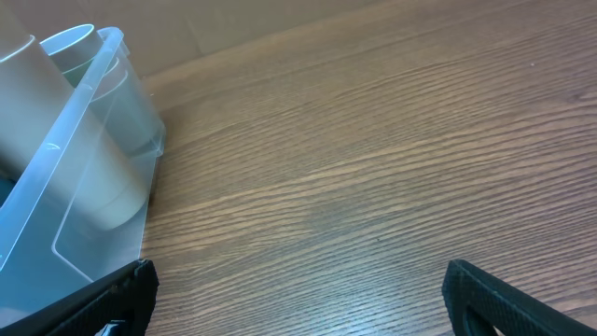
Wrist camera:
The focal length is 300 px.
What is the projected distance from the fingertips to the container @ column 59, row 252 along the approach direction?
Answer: ~7.8 centimeters
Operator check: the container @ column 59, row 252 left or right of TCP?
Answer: left
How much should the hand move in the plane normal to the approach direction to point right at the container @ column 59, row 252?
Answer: left 15.1 centimeters, then down 5.8 centimeters
